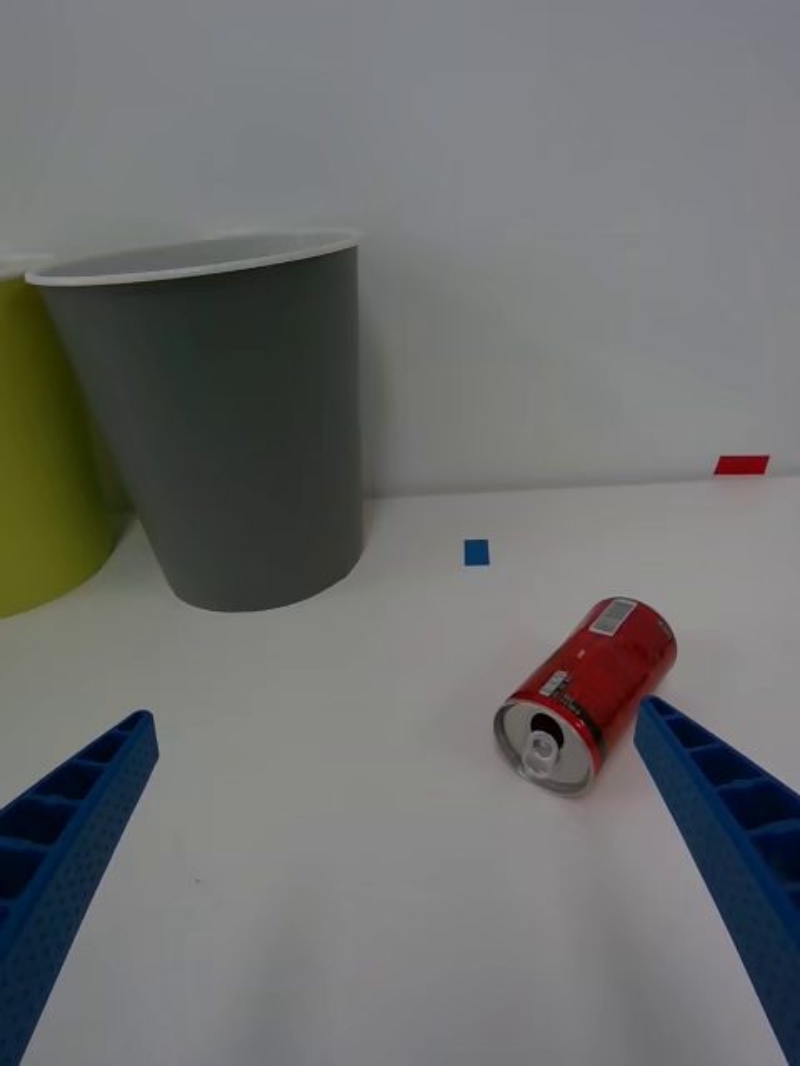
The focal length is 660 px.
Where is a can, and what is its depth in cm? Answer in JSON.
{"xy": [589, 695], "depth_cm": 30.0}
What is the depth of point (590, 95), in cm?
44.4
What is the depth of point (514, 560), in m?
0.497
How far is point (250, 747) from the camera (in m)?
0.356
